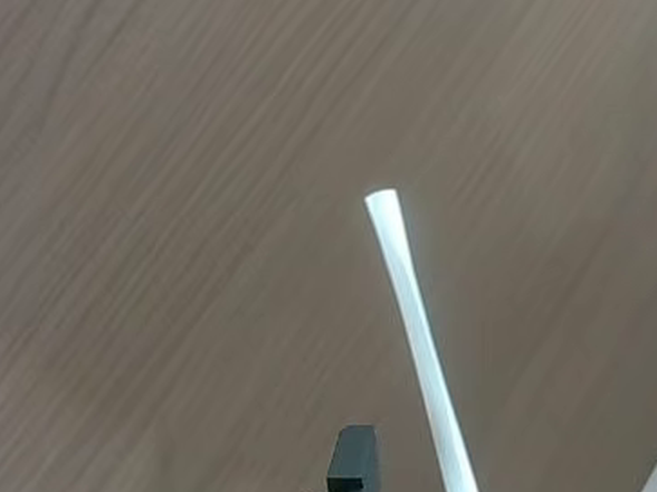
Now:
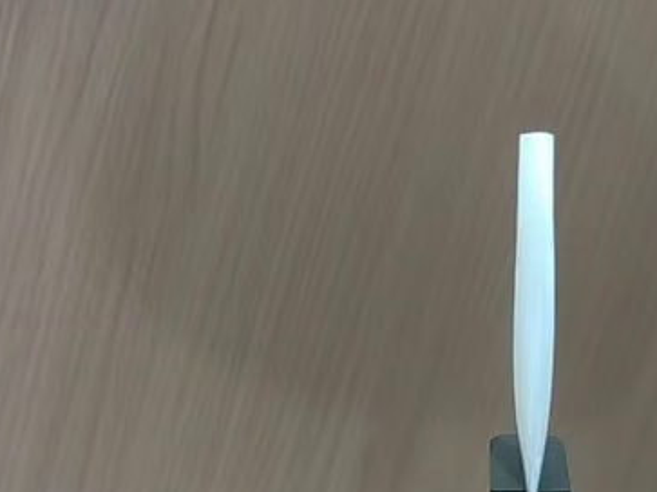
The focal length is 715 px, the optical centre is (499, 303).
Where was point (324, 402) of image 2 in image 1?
[112, 424]
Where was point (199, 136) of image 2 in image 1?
[65, 77]
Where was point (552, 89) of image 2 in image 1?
[456, 166]
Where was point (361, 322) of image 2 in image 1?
[185, 343]
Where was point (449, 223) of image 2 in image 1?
[315, 265]
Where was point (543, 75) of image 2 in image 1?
[451, 149]
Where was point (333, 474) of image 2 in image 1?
out of view
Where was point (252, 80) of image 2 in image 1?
[149, 41]
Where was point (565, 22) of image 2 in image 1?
[485, 107]
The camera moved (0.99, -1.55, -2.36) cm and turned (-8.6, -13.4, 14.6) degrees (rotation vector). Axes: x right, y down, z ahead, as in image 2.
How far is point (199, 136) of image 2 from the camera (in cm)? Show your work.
In image 1: (65, 77)
Lens distortion: small
Corrected for the turn = (65, 77) rotated by (8.6, 13.4, -14.6) degrees = (202, 78)
Parallax in y = 78 - 136 = -58 px
Pixels from centre = 78 - 303 = -225 px
Depth = (focal length * move down - pixels from centre * move ahead) / parallax = (715 * (-1.55) - (-225) * (-2.36)) / (-58) = (-1108.25 - 531) / (-58) = -1639.25 / (-58) = 28.3 cm
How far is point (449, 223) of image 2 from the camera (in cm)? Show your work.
In image 1: (315, 265)
Lens distortion: small
Corrected for the turn = (315, 265) rotated by (8.6, 13.4, -14.6) degrees = (466, 186)
Parallax in y = 186 - 223 = -37 px
Pixels from centre = 186 - 303 = -117 px
Depth = (focal length * move down - pixels from centre * move ahead) / parallax = (715 * (-1.55) - (-117) * (-2.36)) / (-37) = (-1108.25 - 276.12) / (-37) = -1384.37 / (-37) = 37.4 cm
